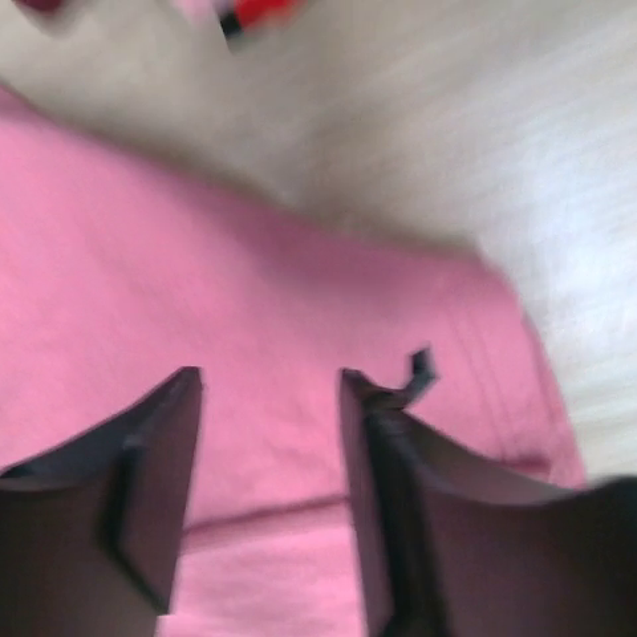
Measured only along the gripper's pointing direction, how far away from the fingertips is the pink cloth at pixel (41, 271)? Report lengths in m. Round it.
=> About 0.08 meters
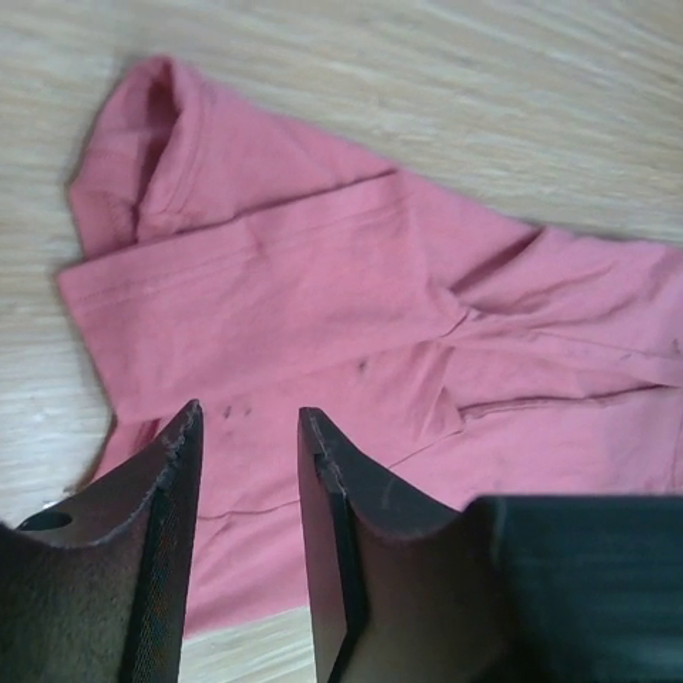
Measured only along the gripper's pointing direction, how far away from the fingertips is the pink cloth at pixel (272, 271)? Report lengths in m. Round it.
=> About 0.13 meters
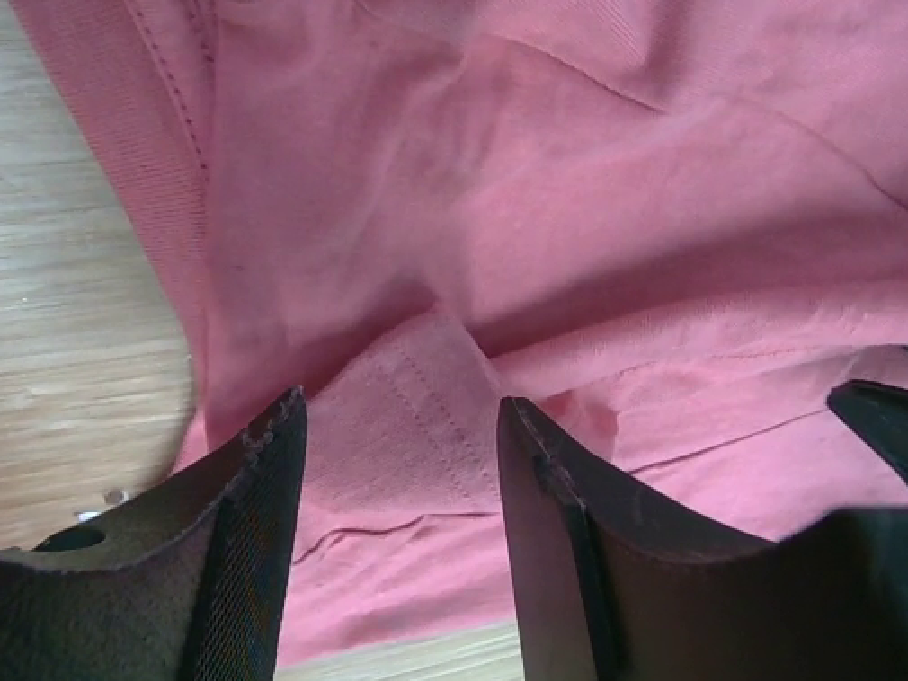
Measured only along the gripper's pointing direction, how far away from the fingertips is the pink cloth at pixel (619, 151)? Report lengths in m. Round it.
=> About 0.04 meters
